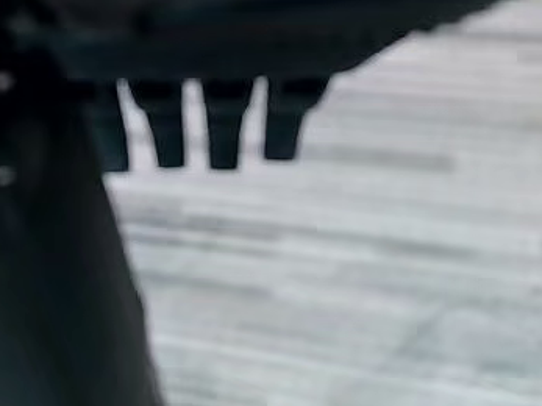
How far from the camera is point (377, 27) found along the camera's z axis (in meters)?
0.07

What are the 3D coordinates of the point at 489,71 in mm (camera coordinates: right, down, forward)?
(305, -188, 699)

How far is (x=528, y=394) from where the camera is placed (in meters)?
0.59

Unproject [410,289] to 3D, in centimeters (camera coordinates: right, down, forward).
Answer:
(16.9, 10.5, 62.2)

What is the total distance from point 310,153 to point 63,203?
0.61 meters

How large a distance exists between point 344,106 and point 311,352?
0.34m

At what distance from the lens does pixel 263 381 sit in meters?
0.59

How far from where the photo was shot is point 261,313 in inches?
24.26

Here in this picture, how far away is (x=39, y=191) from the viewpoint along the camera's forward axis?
0.07m

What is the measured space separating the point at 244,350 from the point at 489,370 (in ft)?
0.93

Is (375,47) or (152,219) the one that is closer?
(375,47)

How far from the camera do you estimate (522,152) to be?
67.5 centimetres

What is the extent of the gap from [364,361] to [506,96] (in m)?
0.41

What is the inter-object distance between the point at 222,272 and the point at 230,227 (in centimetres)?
6.2

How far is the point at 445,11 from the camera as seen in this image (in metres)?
0.07

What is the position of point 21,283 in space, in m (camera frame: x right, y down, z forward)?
(-0.037, 0.012, 0.068)

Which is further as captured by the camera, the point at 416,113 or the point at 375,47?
the point at 416,113

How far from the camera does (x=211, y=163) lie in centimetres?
15.0

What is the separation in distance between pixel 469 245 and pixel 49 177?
0.64 meters

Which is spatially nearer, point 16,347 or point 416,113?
point 16,347

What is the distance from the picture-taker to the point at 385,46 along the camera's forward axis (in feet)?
0.24
